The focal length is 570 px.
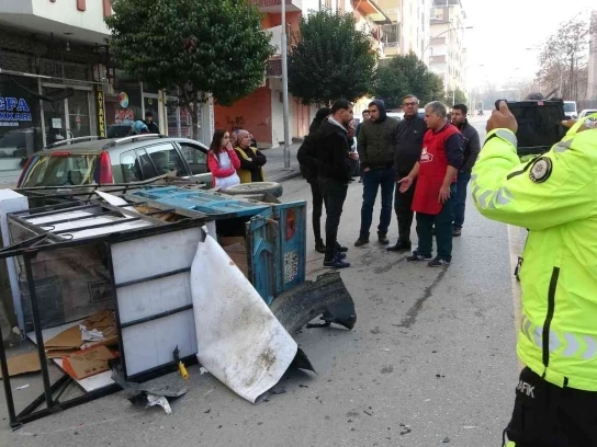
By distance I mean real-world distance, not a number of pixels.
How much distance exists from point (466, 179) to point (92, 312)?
526 centimetres

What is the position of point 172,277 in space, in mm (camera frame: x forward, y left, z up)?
(3825, 846, -365)

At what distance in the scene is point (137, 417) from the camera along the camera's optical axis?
340cm

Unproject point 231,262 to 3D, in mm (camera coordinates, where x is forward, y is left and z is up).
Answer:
(3737, 443, -255)

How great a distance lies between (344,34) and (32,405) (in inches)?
859

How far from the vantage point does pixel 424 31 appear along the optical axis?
76516 millimetres

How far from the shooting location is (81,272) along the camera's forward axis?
184 inches

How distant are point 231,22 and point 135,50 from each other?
7.48 feet

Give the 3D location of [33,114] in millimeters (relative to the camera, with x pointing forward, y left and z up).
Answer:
(13455, 6315, 2602)

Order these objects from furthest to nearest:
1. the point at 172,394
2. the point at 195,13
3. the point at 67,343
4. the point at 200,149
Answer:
the point at 195,13 → the point at 200,149 → the point at 67,343 → the point at 172,394

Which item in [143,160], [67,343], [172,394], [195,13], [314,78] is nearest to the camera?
[172,394]

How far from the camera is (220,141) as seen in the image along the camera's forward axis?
7.25 meters

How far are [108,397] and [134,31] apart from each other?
11.0 m

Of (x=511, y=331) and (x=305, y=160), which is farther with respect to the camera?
(x=305, y=160)

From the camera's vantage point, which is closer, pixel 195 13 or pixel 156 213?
pixel 156 213

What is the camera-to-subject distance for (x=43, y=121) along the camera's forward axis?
1375 cm

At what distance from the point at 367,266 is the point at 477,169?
4927 millimetres

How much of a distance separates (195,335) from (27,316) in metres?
1.61

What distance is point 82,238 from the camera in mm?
3442

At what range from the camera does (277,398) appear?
3576mm

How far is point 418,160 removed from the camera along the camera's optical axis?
22.3 ft

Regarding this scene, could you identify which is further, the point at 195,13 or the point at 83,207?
the point at 195,13

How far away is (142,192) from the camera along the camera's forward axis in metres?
5.28
